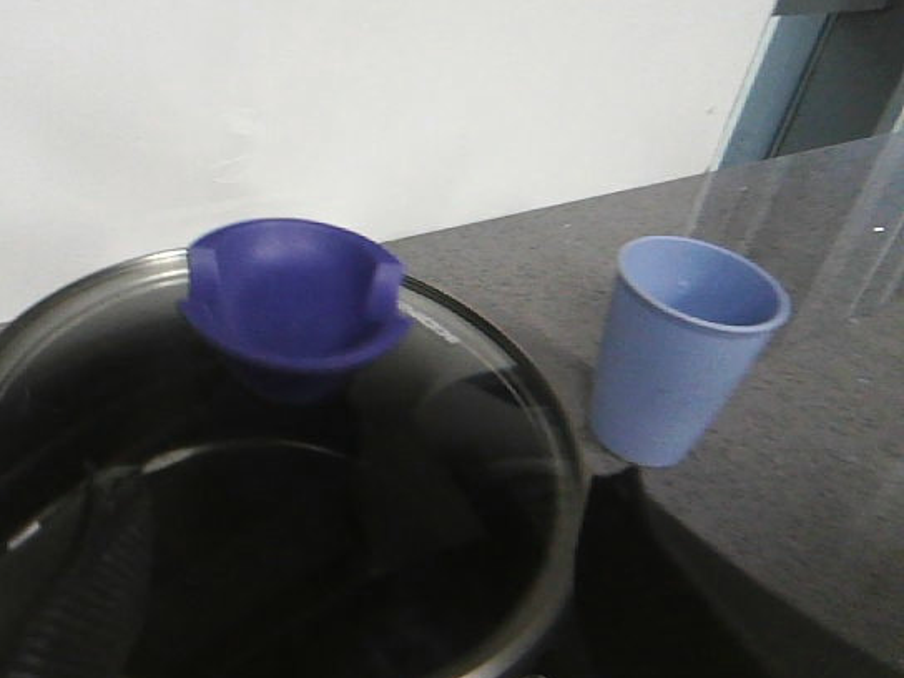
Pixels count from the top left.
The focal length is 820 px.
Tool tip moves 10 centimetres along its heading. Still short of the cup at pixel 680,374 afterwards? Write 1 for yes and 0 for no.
1

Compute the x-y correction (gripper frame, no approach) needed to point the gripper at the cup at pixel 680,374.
Move 15.0 centimetres right and 10.0 centimetres down.

